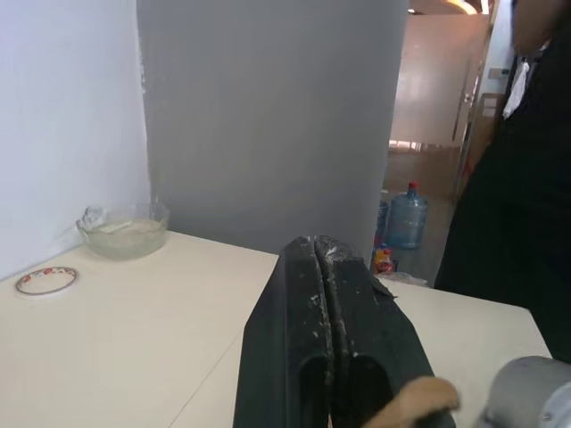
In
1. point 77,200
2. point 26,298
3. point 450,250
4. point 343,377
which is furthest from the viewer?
point 450,250

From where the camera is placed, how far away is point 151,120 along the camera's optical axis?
0.764 metres

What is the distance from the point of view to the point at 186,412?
351 millimetres

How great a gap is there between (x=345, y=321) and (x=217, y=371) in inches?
14.92

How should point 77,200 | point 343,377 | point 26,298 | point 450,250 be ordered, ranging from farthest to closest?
point 450,250, point 77,200, point 26,298, point 343,377

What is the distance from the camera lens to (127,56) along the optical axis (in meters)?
0.705

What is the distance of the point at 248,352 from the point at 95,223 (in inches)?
28.63

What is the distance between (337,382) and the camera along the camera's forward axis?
60 mm

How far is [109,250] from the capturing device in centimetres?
62.2

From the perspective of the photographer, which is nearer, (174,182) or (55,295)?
(55,295)

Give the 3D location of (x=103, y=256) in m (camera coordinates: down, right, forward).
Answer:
(0.067, -0.324, 0.628)

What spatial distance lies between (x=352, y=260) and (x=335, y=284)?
10mm

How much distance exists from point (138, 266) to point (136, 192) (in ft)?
0.774

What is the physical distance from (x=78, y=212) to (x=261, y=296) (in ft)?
2.306

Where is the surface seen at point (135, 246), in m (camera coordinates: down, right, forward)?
(0.050, -0.268, 0.632)

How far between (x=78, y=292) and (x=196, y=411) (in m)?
0.309

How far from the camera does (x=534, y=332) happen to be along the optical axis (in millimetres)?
498

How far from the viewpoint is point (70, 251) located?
0.655 meters

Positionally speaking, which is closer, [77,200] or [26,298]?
[26,298]

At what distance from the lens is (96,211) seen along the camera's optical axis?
0.697 meters

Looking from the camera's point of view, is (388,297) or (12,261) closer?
(388,297)

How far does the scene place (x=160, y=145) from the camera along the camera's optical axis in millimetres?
776

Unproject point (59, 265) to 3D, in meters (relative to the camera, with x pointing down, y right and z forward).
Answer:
(0.081, -0.391, 0.609)
